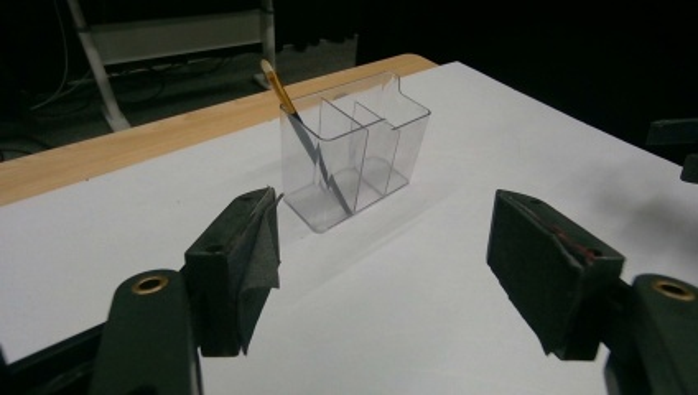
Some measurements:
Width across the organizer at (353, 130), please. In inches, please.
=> That'd be about 5.6 in.
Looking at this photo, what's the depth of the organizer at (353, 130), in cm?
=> The camera is 26.3 cm from the organizer at (353, 130).
